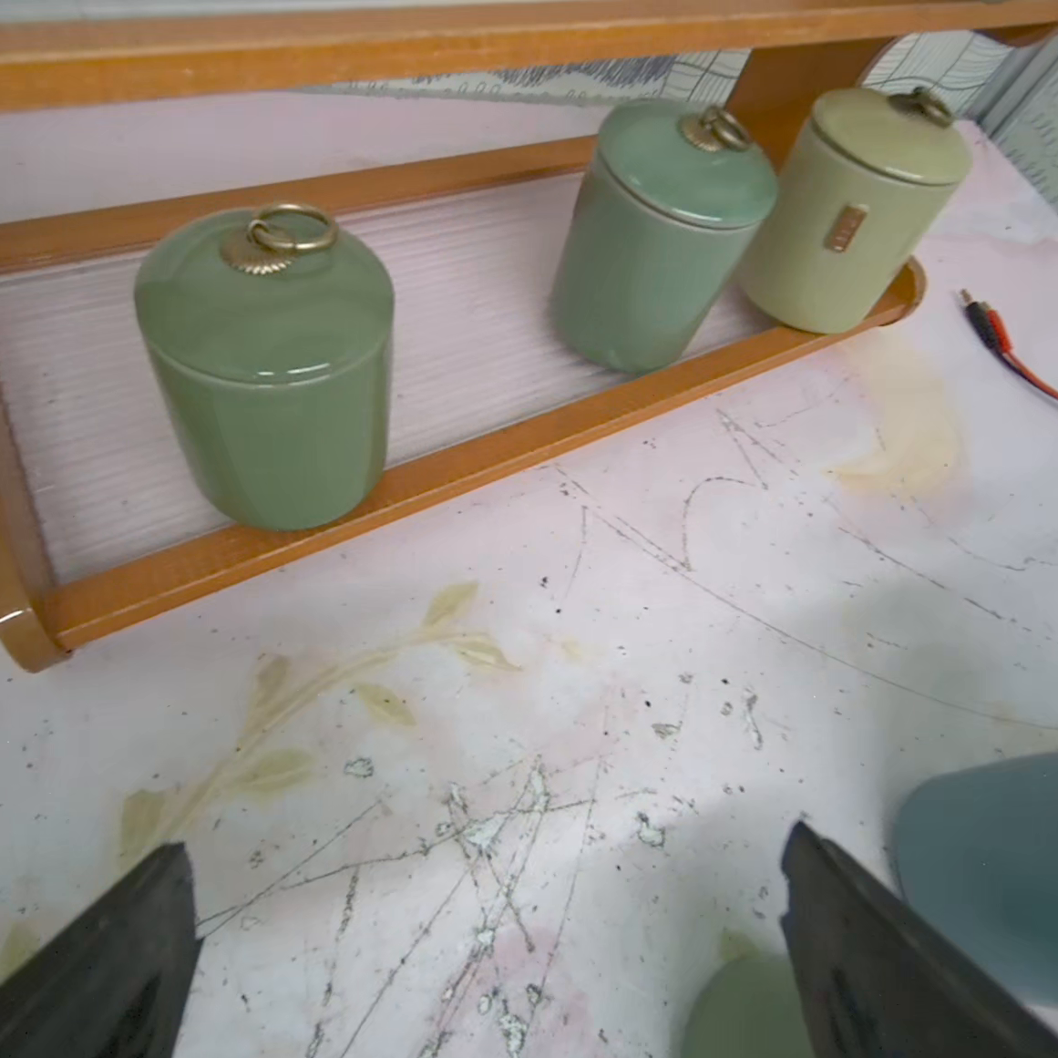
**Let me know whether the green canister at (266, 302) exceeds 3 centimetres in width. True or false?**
true

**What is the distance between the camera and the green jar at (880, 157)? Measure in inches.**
11.1 inches

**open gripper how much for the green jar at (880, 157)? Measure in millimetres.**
76 millimetres

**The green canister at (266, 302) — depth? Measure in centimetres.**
17.2 centimetres

